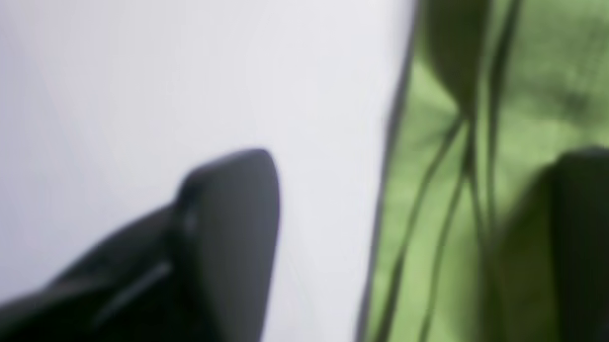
### which is deeper the surface at (85,225) or the surface at (603,213)
Answer in a sentence.
The surface at (85,225), it's more distant.

### The surface at (255,24) — depth? Tell me briefly.
14.3 centimetres from the camera.

### Which object lies further away from the lens, the surface at (569,54) or the surface at (53,146)? Answer in a sentence.
The surface at (53,146) is further away.

